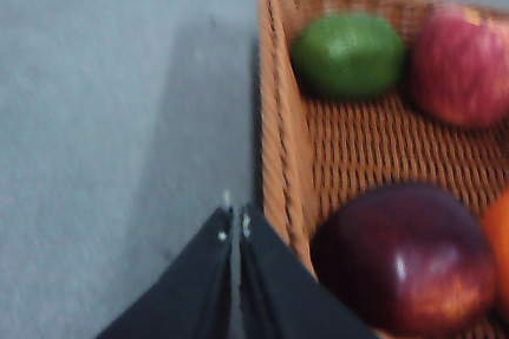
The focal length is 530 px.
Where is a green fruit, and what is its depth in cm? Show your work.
Position in the image: (350, 54)
Endpoints: (348, 11), (348, 99)
Size in pixels = 99 − 11 = 88 px
Actual size ≈ 5.9 cm
Distance from the camera = focal length × actual size ÷ size in pixels = 530 × 5.9 ÷ 88 = 35.5 cm
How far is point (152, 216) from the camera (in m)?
0.274
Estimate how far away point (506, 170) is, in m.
0.330
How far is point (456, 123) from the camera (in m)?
0.344
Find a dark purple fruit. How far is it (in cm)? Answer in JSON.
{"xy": [403, 259], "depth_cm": 18.9}
